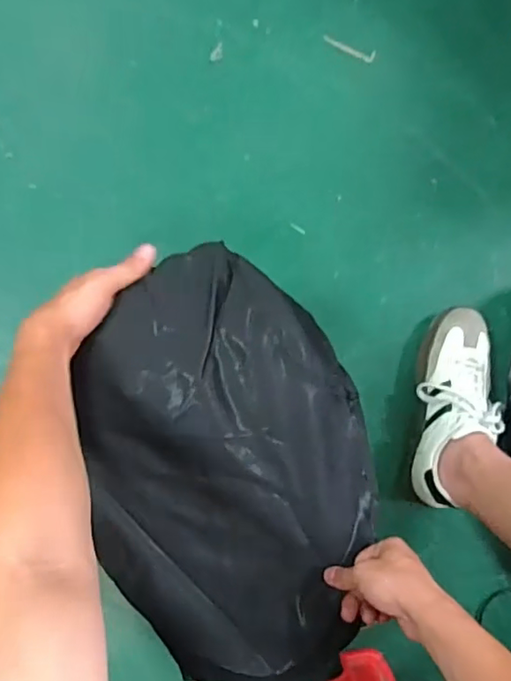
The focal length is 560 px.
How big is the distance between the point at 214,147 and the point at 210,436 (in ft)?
1.498

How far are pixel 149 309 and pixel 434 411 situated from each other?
1.343 feet

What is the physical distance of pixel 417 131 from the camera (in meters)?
0.860

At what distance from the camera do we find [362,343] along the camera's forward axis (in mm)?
825

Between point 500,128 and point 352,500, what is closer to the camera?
point 352,500

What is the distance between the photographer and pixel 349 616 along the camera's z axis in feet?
1.675

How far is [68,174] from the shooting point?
822mm

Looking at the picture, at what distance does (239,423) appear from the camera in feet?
1.800

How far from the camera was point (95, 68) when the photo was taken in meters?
0.836

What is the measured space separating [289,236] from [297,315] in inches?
10.38

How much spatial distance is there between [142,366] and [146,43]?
0.500 metres

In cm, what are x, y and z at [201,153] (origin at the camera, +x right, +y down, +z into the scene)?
(-7.5, -23.8, 84.5)

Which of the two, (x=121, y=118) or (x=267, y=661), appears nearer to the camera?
(x=267, y=661)

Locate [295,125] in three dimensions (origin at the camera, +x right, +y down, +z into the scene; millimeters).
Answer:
(51, -272, 856)

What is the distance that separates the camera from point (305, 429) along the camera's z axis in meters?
0.565

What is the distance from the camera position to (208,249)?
588 mm

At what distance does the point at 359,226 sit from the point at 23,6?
20.20 inches

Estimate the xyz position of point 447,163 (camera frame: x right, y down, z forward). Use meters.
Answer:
(0.259, -0.225, 0.863)

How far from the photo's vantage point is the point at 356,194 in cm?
84.7

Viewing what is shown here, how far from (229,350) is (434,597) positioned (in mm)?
291

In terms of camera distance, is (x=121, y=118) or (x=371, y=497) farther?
(x=121, y=118)
